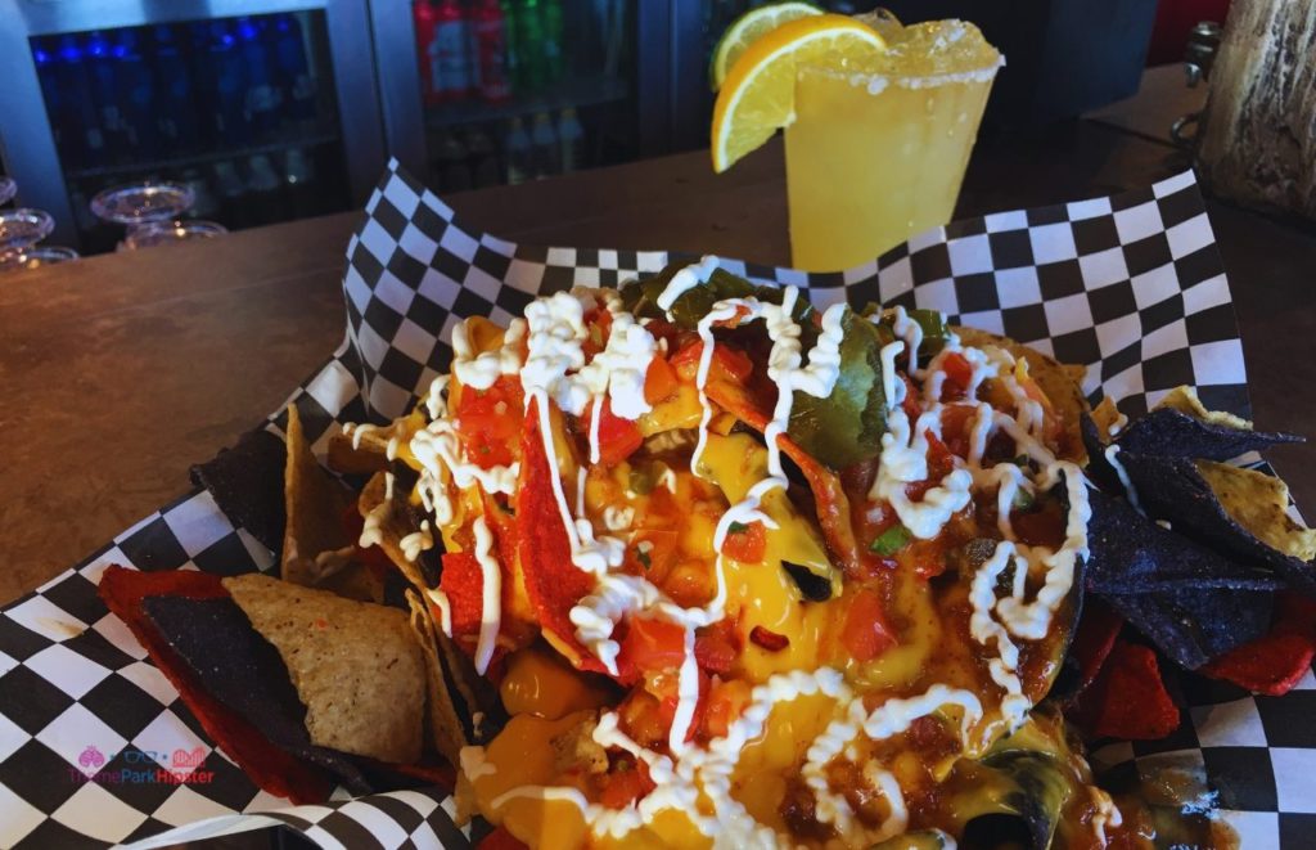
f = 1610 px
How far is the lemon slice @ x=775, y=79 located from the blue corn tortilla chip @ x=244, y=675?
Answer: 28.2 centimetres
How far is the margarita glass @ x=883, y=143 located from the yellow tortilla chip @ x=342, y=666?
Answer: 28.1 centimetres
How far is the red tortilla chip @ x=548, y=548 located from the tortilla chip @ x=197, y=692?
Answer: 9.8 centimetres
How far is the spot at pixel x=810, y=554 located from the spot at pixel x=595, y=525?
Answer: 6.1 centimetres
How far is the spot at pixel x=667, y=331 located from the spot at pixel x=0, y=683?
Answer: 19.3 centimetres
